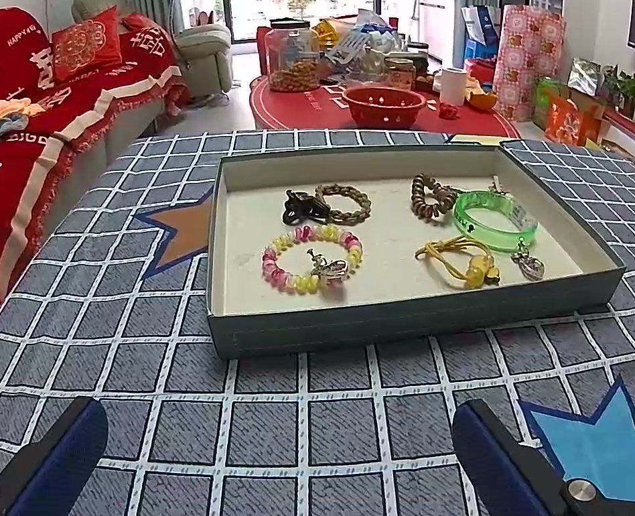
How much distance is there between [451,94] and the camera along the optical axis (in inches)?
41.51

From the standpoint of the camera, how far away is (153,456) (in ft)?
0.573

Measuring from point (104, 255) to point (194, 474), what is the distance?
0.699 ft

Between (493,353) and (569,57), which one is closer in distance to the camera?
(493,353)

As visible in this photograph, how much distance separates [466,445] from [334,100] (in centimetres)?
107.0

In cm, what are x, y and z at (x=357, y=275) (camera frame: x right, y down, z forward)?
(2.7, 1.2, 28.2)

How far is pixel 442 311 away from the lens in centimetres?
22.7

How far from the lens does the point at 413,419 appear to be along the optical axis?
0.642ft

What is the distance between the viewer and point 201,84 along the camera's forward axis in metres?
2.302

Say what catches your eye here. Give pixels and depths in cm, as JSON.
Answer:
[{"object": "orange-brown star", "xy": [179, 232], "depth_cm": 33.3}]

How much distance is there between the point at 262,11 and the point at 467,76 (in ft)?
12.914

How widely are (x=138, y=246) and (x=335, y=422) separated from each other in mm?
222

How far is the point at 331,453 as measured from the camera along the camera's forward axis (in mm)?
182

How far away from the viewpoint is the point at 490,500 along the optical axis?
0.079 meters

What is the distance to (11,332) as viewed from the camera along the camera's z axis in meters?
0.234

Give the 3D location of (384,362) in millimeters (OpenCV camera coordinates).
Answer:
(39, 58, 226)

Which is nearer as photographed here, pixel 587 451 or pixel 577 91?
pixel 587 451
